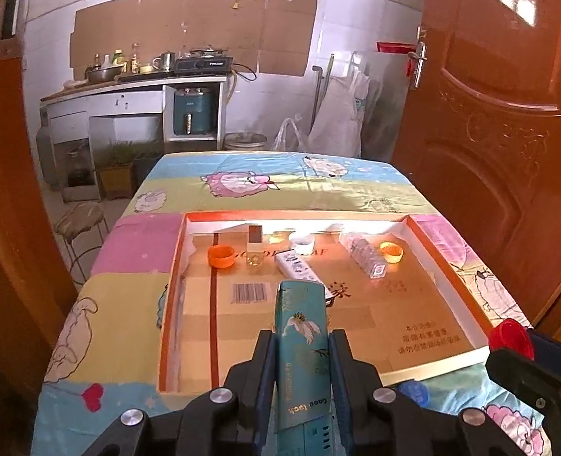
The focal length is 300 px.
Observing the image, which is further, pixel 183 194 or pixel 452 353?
pixel 183 194

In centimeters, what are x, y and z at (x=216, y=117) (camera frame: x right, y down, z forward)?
(-38.5, -66.3, 166.3)

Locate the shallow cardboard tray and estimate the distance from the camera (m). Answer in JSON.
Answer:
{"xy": [446, 367], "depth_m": 0.202}

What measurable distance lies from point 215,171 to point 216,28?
5.665ft

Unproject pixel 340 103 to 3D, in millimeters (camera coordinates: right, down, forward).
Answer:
(295, -652, 1418)

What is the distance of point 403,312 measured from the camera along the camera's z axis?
274 mm

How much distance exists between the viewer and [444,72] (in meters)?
0.750

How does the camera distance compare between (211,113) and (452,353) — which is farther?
(211,113)

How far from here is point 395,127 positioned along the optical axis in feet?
4.794

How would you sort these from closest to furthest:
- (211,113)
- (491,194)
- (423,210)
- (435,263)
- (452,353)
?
(452,353), (435,263), (423,210), (491,194), (211,113)

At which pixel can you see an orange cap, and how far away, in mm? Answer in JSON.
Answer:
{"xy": [220, 257], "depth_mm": 315}

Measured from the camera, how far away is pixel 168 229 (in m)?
0.369

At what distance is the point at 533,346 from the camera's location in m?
0.108

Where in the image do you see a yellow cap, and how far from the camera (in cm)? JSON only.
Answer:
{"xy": [392, 252], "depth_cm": 34.9}

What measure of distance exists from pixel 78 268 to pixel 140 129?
1.024 metres

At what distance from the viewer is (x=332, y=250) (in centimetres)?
35.3

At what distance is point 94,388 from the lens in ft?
0.580

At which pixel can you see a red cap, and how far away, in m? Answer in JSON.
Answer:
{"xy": [508, 337], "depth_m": 0.110}

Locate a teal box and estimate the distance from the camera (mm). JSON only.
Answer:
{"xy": [304, 368], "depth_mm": 106}

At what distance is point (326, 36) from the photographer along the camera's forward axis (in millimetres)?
1772

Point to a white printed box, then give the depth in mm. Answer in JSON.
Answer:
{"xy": [300, 266], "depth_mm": 297}

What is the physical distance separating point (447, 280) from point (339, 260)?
0.433 ft

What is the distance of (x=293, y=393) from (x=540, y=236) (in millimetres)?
661
